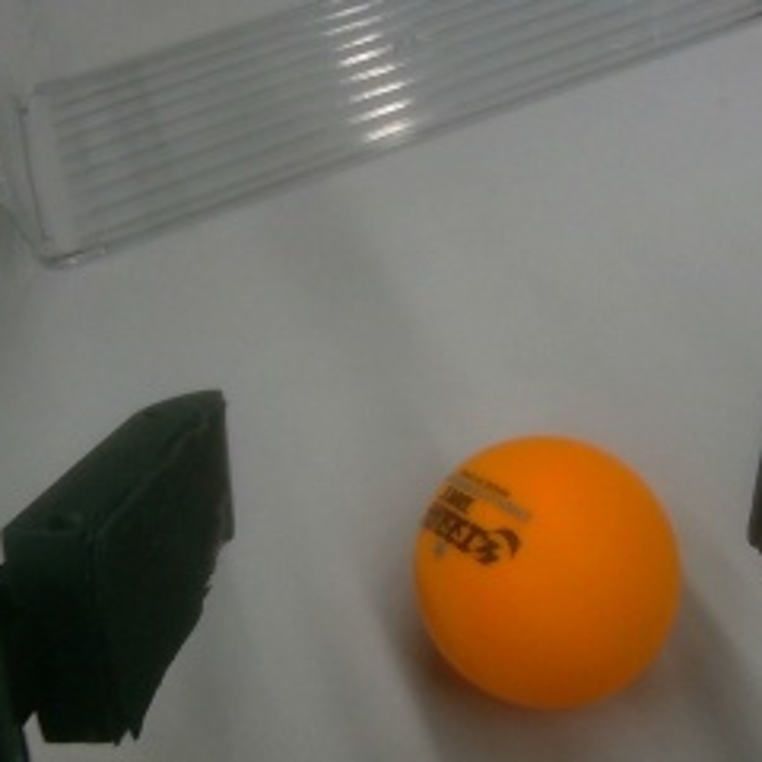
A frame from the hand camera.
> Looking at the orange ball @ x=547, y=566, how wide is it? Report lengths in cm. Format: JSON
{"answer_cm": 3.7}
